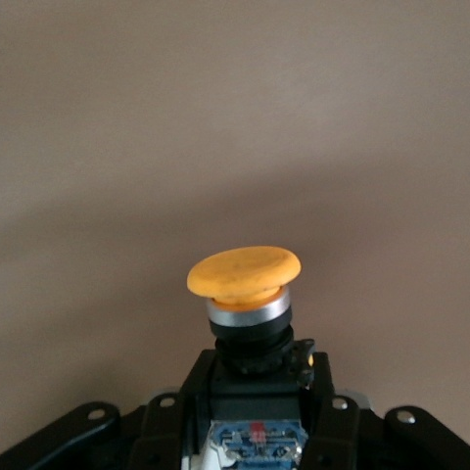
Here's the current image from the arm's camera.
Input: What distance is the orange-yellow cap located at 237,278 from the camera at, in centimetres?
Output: 13.2
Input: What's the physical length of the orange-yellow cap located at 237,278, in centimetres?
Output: 4.1
